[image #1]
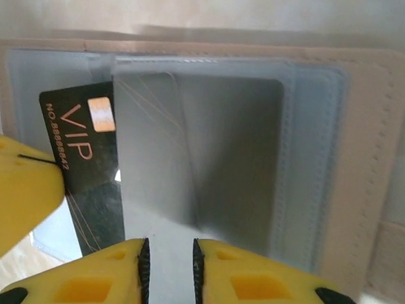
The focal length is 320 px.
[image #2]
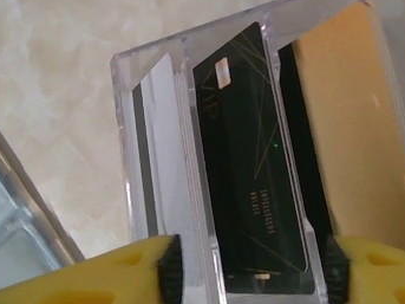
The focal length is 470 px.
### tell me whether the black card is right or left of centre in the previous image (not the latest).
Left

